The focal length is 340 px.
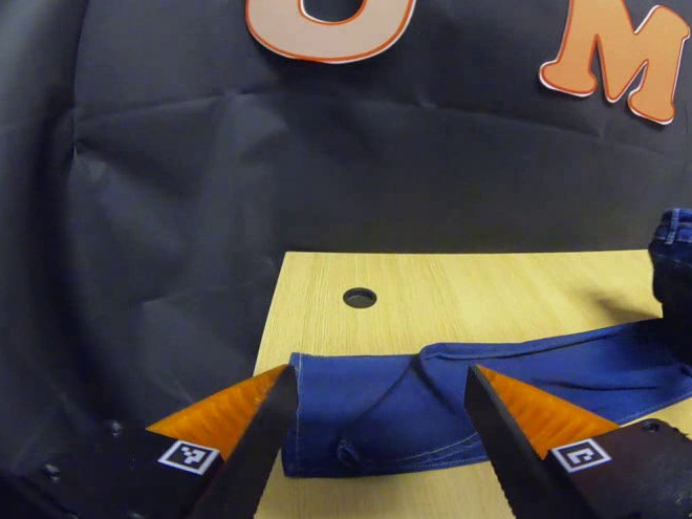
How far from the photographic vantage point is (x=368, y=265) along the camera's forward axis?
0.670 metres

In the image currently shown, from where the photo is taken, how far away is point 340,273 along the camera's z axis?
2.123 ft

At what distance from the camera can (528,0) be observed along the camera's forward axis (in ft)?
0.995

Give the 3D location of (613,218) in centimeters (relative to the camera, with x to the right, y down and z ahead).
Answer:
(64.0, -9.8, 61.2)

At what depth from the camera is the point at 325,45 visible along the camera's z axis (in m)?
0.404

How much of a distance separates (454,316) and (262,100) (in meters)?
0.513

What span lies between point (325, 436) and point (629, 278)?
0.750 m

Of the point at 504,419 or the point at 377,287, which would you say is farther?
the point at 377,287

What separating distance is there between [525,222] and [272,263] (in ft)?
1.804

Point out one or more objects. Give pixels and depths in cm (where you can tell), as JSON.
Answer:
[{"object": "blue jeans", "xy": [547, 372], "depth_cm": 38.2}, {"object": "waist", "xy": [684, 258]}, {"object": "wooden table", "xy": [463, 289], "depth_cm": 59.3}]

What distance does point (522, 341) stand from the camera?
464mm

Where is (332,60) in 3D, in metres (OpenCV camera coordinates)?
(-0.027, -0.337, 0.421)

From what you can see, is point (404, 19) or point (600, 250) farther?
point (600, 250)

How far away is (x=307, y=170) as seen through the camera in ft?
1.863

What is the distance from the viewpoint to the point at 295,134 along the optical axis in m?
0.520

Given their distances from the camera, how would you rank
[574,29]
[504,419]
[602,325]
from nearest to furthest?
1. [504,419]
2. [574,29]
3. [602,325]

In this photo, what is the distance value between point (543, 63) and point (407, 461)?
66.4cm

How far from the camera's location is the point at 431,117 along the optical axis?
0.487 meters
